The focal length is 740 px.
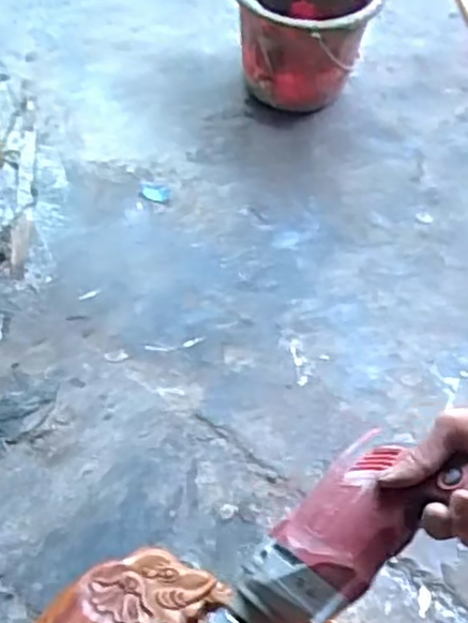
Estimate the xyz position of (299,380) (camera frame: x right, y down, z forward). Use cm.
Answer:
(8.2, 8.8, 92.8)

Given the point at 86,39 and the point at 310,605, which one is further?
the point at 86,39

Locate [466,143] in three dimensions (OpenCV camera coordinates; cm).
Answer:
(34.7, -24.6, 116.7)

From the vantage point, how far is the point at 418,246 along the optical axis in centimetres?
106.4

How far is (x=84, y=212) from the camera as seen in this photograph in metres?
1.048

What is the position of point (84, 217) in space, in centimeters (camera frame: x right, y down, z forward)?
(-20.8, -12.7, 104.6)

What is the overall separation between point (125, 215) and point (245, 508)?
0.454 metres

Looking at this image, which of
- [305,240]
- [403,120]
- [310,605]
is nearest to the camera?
[310,605]

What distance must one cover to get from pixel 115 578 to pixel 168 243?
526 mm

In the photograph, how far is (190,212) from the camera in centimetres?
106.7

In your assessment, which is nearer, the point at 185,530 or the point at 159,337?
the point at 185,530

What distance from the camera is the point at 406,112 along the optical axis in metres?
1.207

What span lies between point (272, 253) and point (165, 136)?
0.260 meters

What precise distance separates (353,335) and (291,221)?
0.666ft

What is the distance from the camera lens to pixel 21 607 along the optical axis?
2.366 ft

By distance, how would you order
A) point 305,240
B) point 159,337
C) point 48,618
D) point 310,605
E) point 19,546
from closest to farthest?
point 310,605 < point 48,618 < point 19,546 < point 159,337 < point 305,240

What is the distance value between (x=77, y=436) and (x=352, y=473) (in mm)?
405

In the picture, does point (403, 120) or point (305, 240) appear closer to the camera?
point (305, 240)

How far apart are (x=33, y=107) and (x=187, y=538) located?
27.73 inches

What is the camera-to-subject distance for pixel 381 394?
915 mm

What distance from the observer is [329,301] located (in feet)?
3.249

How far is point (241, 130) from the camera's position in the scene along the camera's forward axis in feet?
3.784

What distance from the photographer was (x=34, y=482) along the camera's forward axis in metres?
0.801
